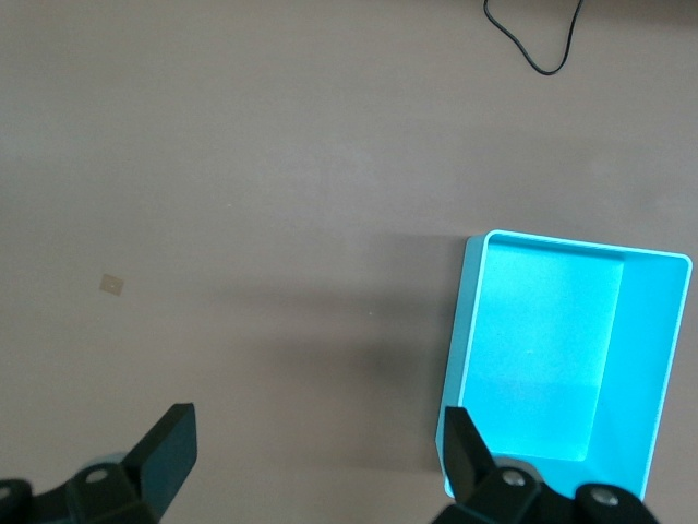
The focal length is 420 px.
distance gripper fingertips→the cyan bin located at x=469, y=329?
About 35.1 cm.
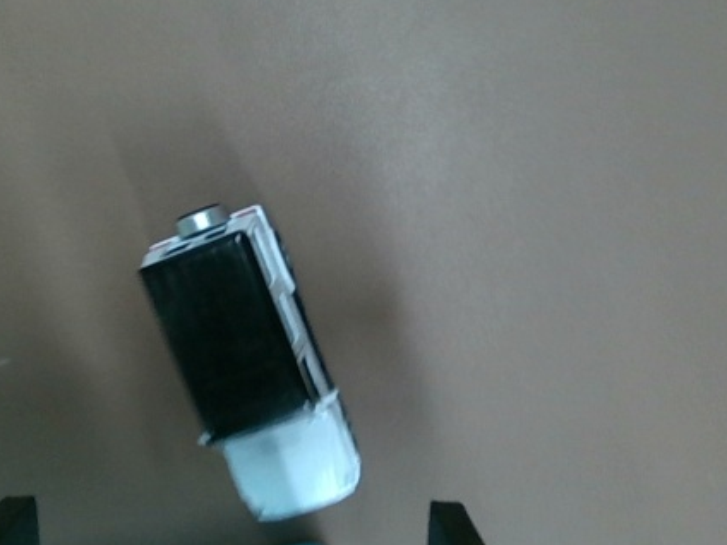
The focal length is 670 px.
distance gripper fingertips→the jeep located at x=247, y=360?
About 7.1 cm.
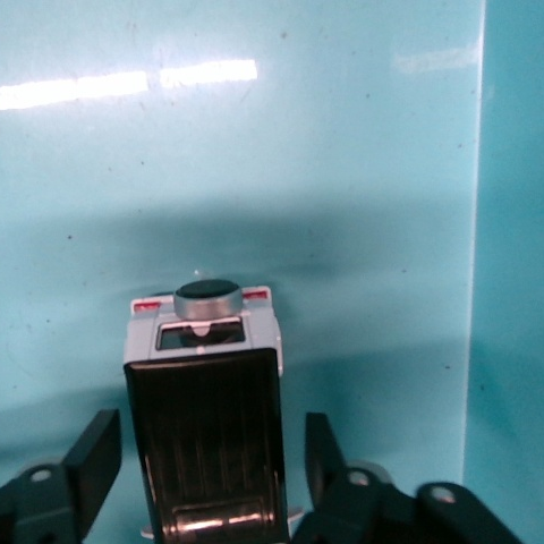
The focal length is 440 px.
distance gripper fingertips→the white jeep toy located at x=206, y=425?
About 3.7 cm.
